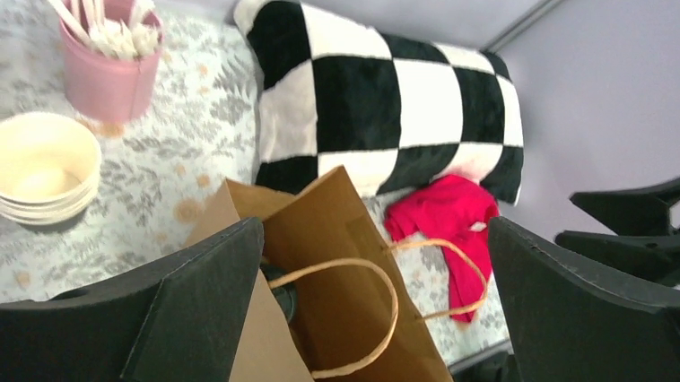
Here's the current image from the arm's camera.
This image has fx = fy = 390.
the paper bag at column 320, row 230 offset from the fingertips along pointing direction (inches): 5
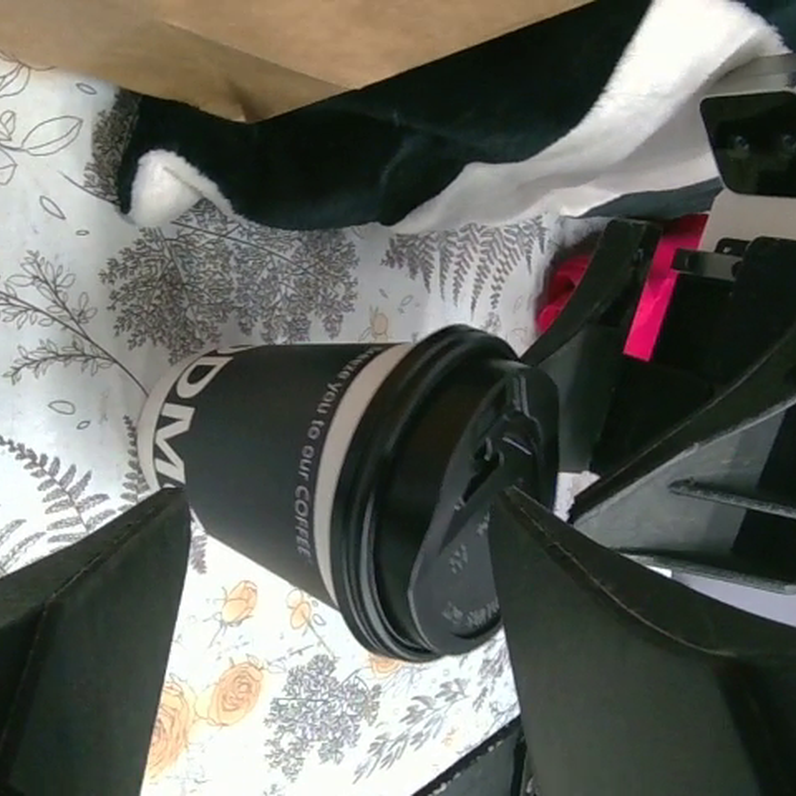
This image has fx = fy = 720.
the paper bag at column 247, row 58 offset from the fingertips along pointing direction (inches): 4
